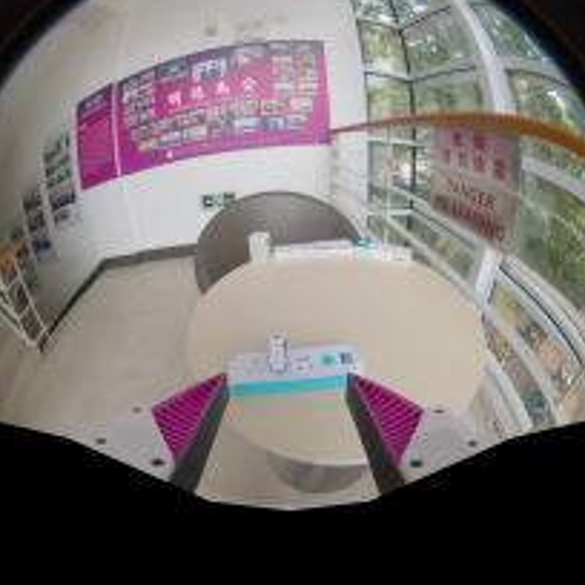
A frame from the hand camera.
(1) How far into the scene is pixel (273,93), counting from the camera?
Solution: 5.7 ft
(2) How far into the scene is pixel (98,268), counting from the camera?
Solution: 8.0 ft
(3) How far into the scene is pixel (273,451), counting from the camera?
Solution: 0.8 ft
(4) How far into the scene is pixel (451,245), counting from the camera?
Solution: 6.1 ft
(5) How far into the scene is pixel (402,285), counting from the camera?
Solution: 1.7 ft
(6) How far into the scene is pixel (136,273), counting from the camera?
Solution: 7.6 ft
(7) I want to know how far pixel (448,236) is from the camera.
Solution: 6.1 ft
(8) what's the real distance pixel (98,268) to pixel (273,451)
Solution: 10.7 ft
